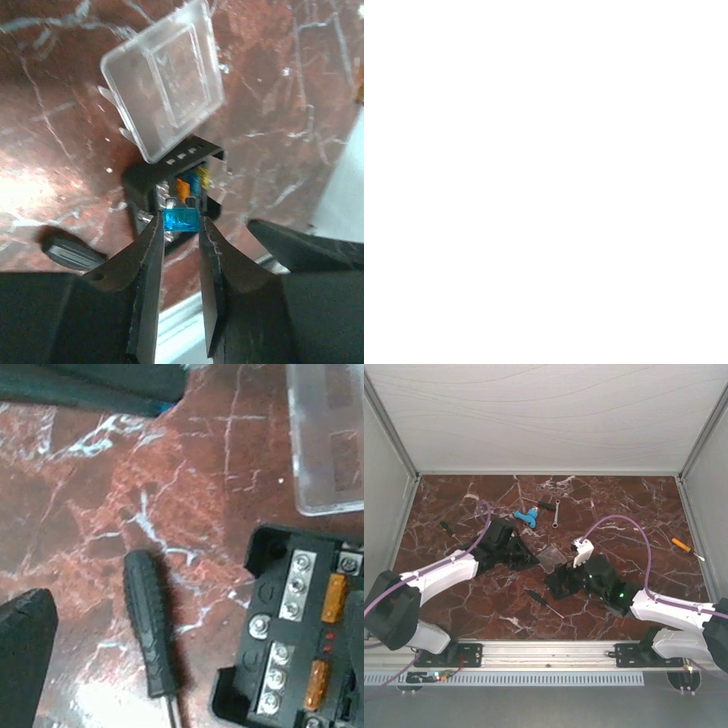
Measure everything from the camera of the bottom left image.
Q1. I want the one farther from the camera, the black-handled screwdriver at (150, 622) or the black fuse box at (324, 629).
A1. the black-handled screwdriver

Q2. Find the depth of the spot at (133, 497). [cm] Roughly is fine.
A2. 29 cm

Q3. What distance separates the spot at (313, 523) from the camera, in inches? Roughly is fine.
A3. 10 in

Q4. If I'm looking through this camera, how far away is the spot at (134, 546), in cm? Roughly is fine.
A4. 29 cm

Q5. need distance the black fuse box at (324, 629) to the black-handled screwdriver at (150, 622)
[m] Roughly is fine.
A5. 0.08 m

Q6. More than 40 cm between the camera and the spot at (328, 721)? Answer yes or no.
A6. no

